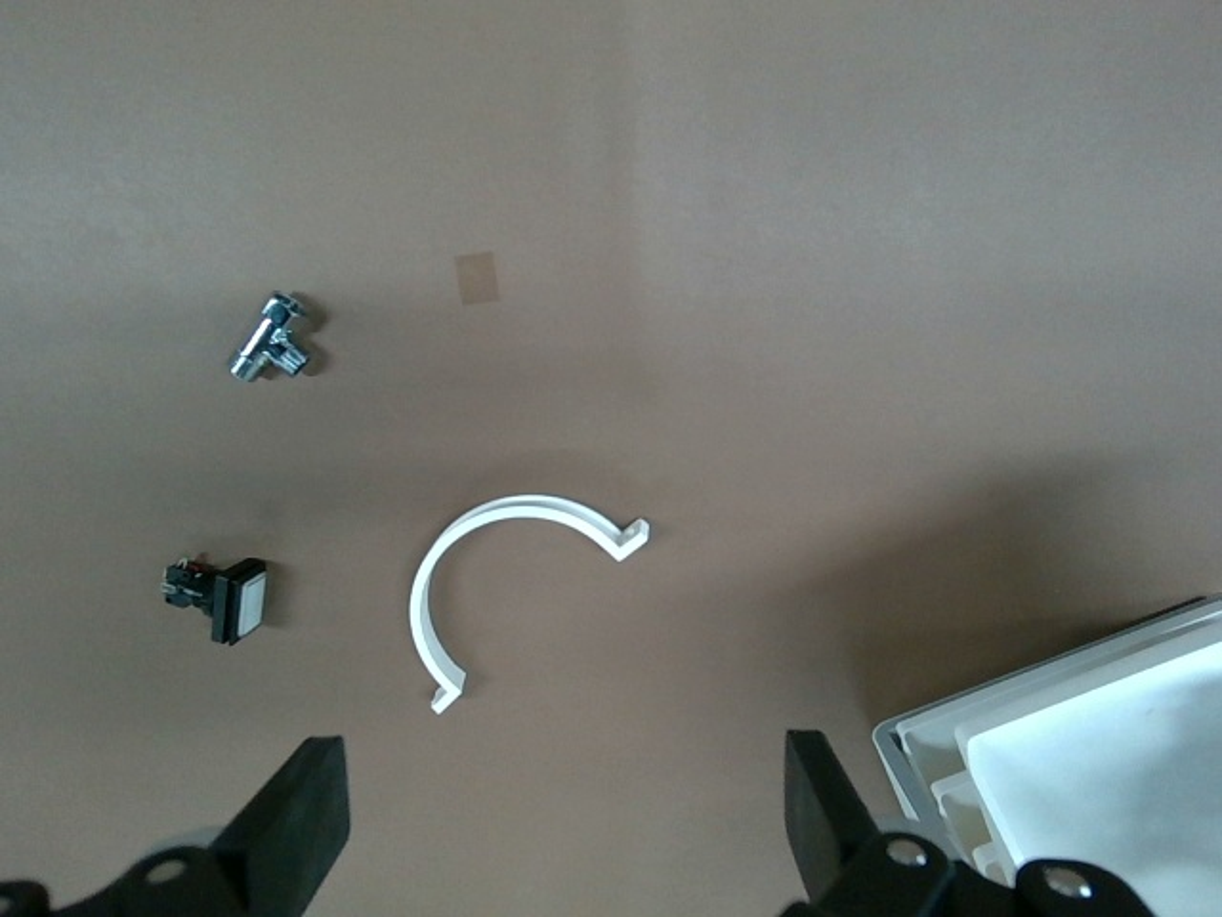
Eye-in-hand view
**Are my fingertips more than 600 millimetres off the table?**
nope

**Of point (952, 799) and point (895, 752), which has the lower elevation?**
point (895, 752)

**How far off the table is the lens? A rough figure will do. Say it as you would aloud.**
four hundred seventy-one millimetres

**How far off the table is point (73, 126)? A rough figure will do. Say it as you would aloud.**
zero millimetres

